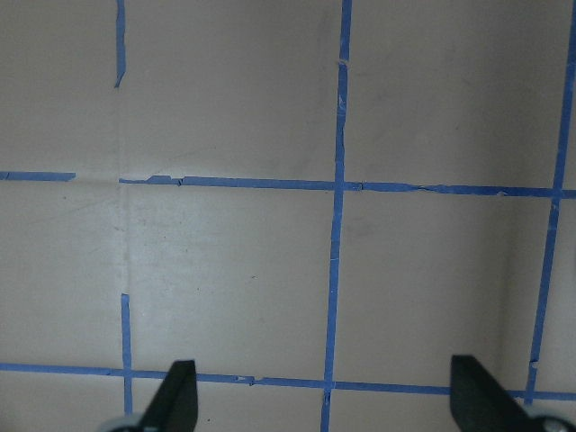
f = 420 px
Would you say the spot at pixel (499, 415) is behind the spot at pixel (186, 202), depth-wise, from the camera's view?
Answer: No
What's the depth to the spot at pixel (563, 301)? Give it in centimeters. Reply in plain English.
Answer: The depth of the spot at pixel (563, 301) is 47.3 cm.
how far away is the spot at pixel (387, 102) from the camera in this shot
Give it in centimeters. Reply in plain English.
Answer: Looking through the camera, the spot at pixel (387, 102) is about 45.1 cm away.
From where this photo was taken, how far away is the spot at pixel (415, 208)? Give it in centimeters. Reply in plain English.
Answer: In camera coordinates, the spot at pixel (415, 208) has a depth of 46.6 cm.
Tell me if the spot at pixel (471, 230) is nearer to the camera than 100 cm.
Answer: Yes
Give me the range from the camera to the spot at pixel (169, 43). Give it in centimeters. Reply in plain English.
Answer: The camera is separated from the spot at pixel (169, 43) by 45.2 cm.
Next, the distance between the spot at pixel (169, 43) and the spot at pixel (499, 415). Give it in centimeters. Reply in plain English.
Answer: A straight line from the spot at pixel (169, 43) to the spot at pixel (499, 415) would be 45.7 cm long.
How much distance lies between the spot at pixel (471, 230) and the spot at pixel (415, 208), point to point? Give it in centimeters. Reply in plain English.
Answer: The segment joining the spot at pixel (471, 230) and the spot at pixel (415, 208) has a length of 6.7 cm.
